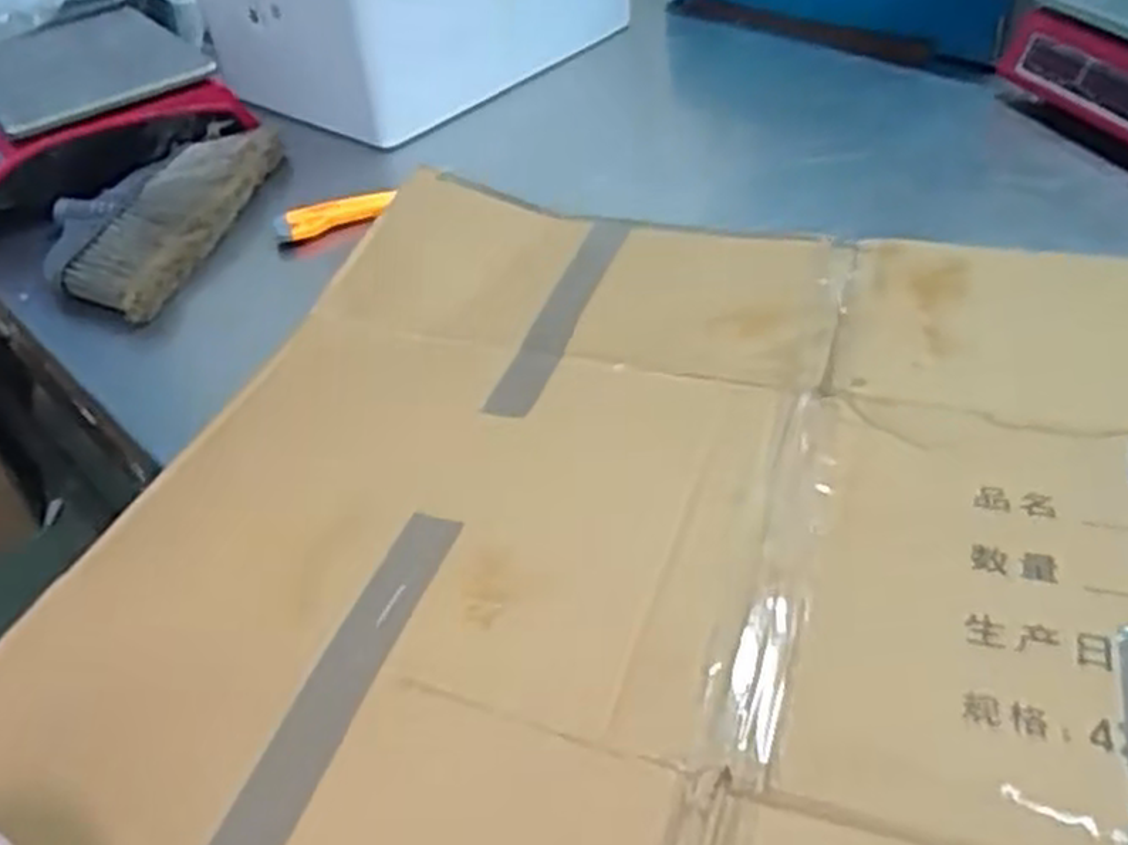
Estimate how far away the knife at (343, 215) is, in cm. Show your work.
Edges: (276, 225), (393, 199)
Actual span parallel to the image plane: about 11.4 cm
Apparent span = sqrt((393 - 276)^2 + (225 - 199)^2) = 120 px
Focal length: about 1030 px
Depth = focal length * actual span / apparent span = 1030 * 11.4 / 120 = 97.8 cm
